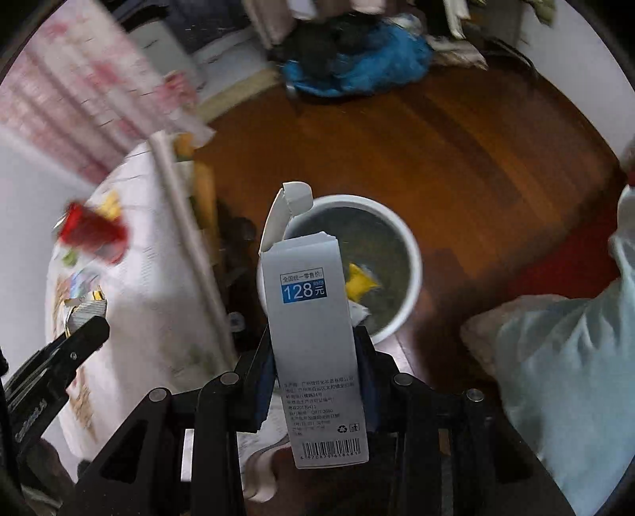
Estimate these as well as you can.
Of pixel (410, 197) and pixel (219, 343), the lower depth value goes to pixel (219, 343).
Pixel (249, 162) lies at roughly 0.829 m from the camera.
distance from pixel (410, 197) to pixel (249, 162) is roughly 0.579 m
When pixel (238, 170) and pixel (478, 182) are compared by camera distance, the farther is pixel (238, 170).
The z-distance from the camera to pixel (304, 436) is 0.091 m.
